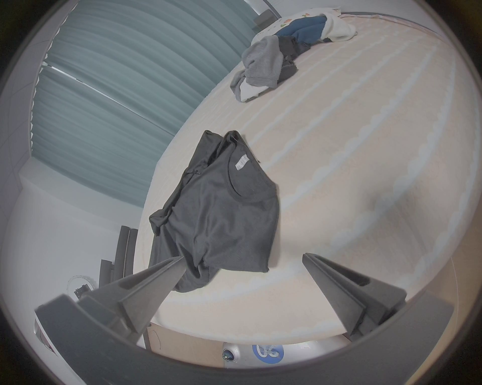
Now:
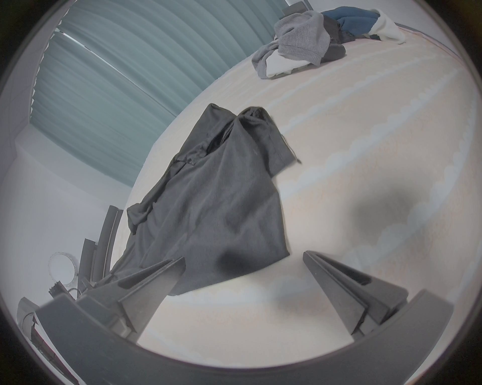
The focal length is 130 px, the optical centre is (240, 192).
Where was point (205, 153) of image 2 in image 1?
[207, 165]
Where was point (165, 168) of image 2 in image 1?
[178, 179]
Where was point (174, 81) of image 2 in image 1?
[166, 104]
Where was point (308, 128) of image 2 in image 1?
[263, 140]
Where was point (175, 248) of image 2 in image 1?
[195, 227]
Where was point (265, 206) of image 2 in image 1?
[243, 188]
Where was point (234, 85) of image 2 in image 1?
[220, 107]
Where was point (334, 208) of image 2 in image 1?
[273, 180]
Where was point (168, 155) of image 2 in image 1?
[176, 170]
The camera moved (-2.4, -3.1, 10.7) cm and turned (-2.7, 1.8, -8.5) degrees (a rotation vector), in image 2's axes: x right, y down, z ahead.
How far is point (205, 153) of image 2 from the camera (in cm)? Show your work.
Match in image 1: (207, 165)
Lens distortion: small
Corrected for the turn = (207, 165) rotated by (2.7, -1.8, 8.5) degrees = (207, 153)
Disparity in x = 207 - 205 = 2 px, too small to triangulate
Depth by eye ~ 22.6 cm
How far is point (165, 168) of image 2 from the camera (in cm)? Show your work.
Match in image 1: (178, 179)
Lens distortion: too large to triangulate
Depth by eye ~ 38.4 cm
